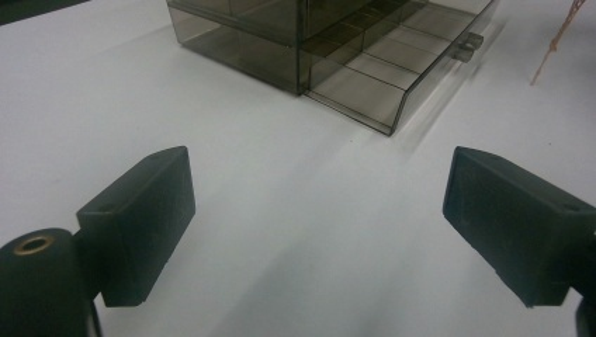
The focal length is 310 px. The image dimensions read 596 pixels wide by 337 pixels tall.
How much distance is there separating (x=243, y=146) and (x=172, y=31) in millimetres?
187

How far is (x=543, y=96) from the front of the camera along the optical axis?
21.6 centimetres

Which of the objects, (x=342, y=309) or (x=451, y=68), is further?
(x=451, y=68)

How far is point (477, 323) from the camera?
0.11 metres

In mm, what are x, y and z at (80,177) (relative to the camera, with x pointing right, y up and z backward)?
(-115, -5, -159)

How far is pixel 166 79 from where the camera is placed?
0.23 metres

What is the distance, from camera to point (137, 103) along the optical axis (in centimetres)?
20.7

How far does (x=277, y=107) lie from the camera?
0.20 metres

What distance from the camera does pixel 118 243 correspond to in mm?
62

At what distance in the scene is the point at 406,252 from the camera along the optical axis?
0.13 metres

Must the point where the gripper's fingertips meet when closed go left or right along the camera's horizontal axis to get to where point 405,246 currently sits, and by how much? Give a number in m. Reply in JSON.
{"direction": "right", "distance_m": 0.037}

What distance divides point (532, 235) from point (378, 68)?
8.01 inches

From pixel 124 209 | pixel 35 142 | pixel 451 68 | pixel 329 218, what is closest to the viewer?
pixel 124 209

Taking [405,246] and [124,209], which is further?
[405,246]

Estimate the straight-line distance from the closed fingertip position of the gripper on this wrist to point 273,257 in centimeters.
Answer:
4.5

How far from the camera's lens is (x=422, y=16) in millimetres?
322

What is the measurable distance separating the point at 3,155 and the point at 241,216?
0.14 meters

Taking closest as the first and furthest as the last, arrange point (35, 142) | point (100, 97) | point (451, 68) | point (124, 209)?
point (124, 209)
point (35, 142)
point (100, 97)
point (451, 68)

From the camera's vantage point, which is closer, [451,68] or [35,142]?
[35,142]

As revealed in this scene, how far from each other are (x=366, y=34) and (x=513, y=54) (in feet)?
0.44

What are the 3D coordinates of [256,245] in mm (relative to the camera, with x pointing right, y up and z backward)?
(-18, -33, -133)

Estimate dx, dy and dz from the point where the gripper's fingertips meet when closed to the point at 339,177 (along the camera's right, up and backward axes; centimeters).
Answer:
(1.2, -0.3, -4.9)

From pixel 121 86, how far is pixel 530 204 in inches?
9.74

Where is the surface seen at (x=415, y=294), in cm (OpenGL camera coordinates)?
(4.6, -4.9, -11.8)

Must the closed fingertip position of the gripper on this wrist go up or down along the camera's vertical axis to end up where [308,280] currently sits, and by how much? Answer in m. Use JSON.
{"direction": "down", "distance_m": 0.043}

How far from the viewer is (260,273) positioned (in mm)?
124

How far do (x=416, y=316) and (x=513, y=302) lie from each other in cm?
3.9
